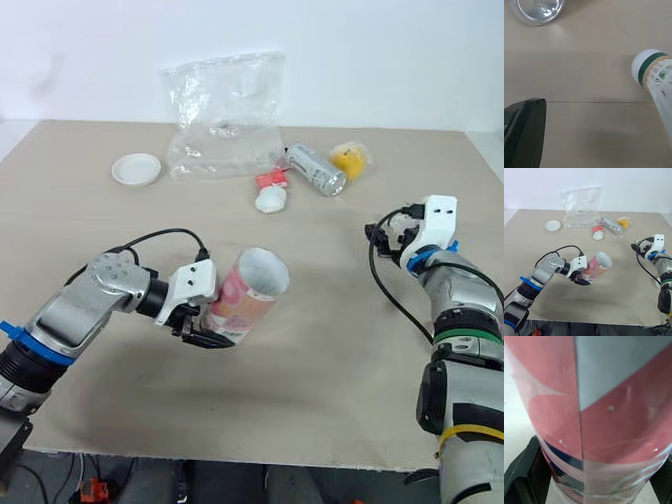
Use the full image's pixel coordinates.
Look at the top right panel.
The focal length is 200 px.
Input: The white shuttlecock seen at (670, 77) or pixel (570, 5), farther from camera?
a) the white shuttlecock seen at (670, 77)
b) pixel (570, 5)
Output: b
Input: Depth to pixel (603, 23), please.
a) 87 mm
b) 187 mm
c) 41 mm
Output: b
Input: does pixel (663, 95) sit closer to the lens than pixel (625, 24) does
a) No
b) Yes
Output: b
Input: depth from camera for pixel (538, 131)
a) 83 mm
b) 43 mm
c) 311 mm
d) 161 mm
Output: a
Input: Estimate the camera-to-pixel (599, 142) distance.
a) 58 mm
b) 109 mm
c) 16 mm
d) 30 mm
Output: b
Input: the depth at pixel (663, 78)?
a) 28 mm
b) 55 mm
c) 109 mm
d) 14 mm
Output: c
